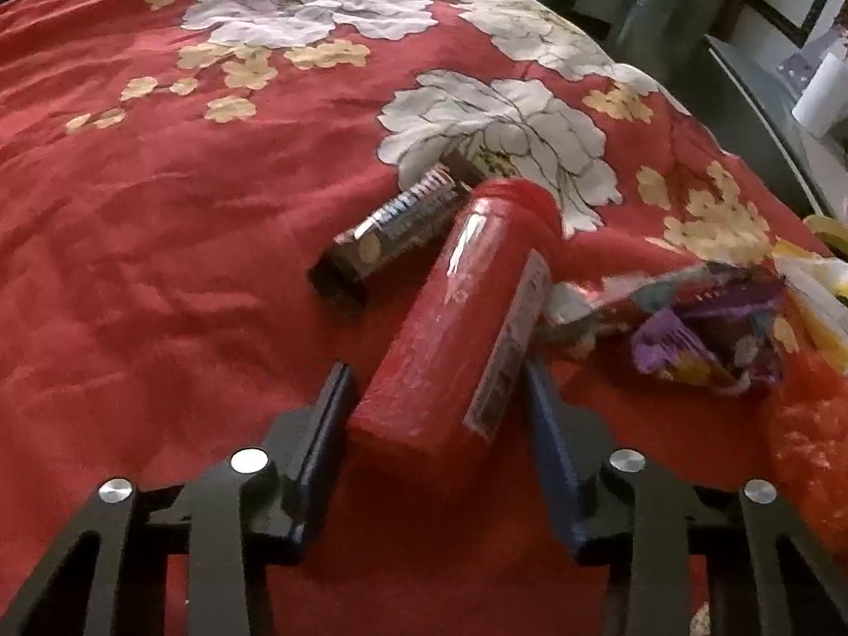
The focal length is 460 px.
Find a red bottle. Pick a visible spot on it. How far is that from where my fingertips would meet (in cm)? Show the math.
Where the fingertips would meet: pixel (431, 385), depth ≈ 13.1 cm
Red bottle: pixel (460, 320), depth ≈ 11.0 cm
Forward = object depth - fingertip depth = 11.0 - 13.1 = -2.1 cm
Right of the fingertips ≈ 0.7 cm
Down from the fingertips ≈ -2.1 cm
Total distance = √(forward² + right² + down²) = √((-2.1)² + 0.7² + (-2.1)²) = 3.1 cm
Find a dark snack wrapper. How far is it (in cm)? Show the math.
Position in the image: (392, 231)
Edges: (378, 207), (413, 250)
Size in pixels = √((413 - 378)² + (250 - 207)²) = 55 px
Physical size ≈ 1.7 cm
Depth = focal length · physical size / size in pixels = 460 · 1.7 / 55 = 14.2 cm
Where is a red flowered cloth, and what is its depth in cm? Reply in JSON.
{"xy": [97, 238], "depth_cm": 12.3}
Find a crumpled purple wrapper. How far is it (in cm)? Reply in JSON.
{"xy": [696, 328], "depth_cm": 12.5}
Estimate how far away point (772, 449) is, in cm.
12.5
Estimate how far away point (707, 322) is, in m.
0.125
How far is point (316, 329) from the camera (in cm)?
12.7
